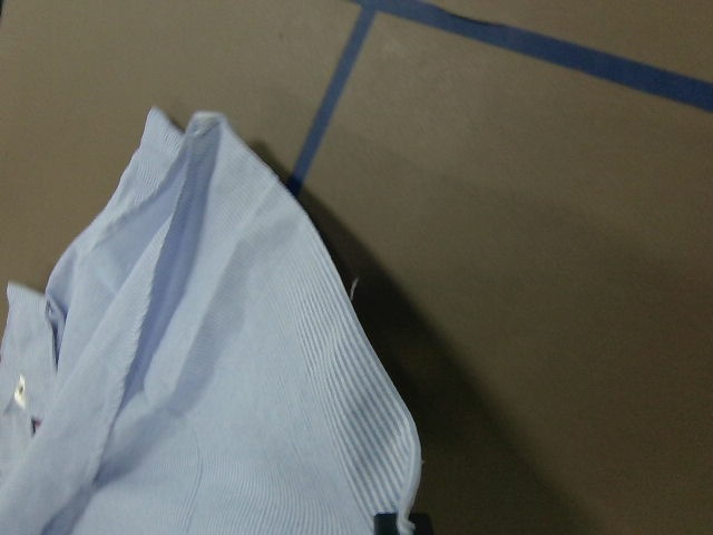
Verify: the surface at (121, 464) has smaller depth from the camera than the surface at (646, 200). True or false? Answer: false
Verify: the surface at (508, 387) has smaller depth from the camera than the surface at (238, 254). True or false? Answer: true
Verify: the surface at (198, 120) has smaller depth from the camera than the surface at (387, 38). True or false? Answer: false
Let me know the depth of the surface at (602, 379). Roughly is fine. Answer: 201mm
Checking: how far is the surface at (387, 38) from the surface at (508, 387)? Roughly is fine. Answer: 175mm
How far is the surface at (238, 254) located from the surface at (646, 200)? Roughly is fine. Answer: 195mm
how far apart the surface at (198, 120) and the surface at (121, 464)
Roughly is fine. Answer: 224mm
